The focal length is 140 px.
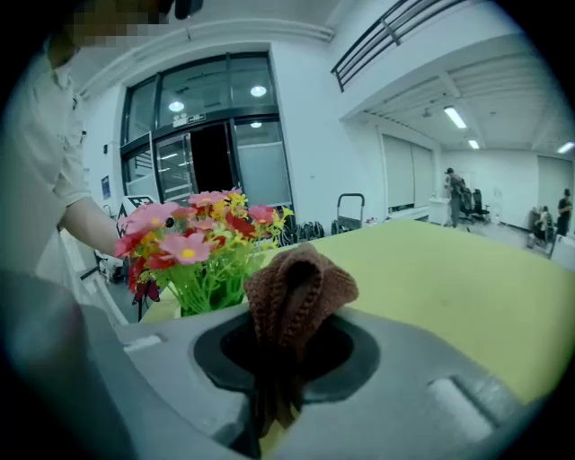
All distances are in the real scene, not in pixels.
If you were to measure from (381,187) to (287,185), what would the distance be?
7.405 feet

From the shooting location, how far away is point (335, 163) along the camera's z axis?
7.984 feet

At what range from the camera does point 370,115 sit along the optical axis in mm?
2179

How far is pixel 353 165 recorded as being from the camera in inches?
99.77

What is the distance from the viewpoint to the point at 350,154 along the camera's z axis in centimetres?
245.6

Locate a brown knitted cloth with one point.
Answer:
(296,290)

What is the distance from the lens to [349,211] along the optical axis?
276.5 centimetres

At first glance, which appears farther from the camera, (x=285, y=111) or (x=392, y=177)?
(x=392, y=177)

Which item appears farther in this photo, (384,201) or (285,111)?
(384,201)

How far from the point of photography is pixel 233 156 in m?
2.220

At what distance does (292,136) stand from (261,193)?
1.213 meters

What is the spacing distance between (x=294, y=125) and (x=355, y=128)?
1.382m

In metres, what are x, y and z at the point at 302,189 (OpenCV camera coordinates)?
(0.237, -0.792, 2.418)

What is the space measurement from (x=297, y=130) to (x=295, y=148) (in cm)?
35.6

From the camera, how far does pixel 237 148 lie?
85.39 inches

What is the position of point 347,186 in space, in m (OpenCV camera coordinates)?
(1.197, -0.951, 2.612)

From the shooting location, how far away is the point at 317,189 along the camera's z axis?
248.3 cm
